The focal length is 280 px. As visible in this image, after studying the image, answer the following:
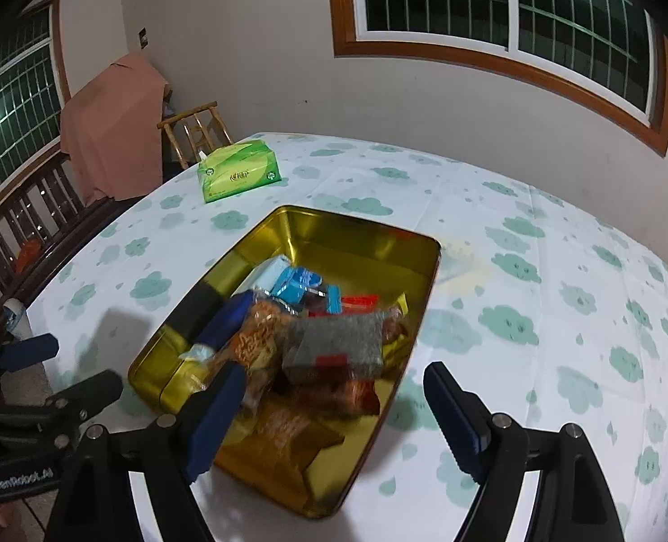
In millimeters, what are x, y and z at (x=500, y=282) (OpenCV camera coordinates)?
(178, 10, 257)

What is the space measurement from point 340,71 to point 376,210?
3.490ft

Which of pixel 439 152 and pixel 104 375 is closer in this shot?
pixel 104 375

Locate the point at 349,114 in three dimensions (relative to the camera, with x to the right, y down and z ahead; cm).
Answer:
(7.4, -73.7, 114.9)

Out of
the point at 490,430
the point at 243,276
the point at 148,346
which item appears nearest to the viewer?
the point at 490,430

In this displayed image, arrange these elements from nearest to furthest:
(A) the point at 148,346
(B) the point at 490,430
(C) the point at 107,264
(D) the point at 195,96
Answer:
(B) the point at 490,430 → (A) the point at 148,346 → (C) the point at 107,264 → (D) the point at 195,96

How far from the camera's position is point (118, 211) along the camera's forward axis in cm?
151.7

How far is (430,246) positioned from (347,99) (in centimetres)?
116.3

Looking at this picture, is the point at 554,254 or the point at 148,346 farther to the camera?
the point at 554,254

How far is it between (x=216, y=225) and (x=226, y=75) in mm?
1546

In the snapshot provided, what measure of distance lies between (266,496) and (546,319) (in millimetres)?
284

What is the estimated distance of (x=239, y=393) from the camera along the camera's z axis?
3.89 inches

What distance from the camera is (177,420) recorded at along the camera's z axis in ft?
0.217

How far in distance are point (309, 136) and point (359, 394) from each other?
2.039ft

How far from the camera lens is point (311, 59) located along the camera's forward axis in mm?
1035

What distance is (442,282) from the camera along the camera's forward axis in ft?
0.860

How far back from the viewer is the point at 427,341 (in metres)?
0.217

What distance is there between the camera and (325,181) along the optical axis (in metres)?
0.429

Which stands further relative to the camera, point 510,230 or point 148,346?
point 510,230

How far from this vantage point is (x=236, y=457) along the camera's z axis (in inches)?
5.30

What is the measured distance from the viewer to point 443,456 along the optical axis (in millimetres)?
148

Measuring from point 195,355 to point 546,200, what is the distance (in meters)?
0.573

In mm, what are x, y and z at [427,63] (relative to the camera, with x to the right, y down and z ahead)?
(368, -839, 828)
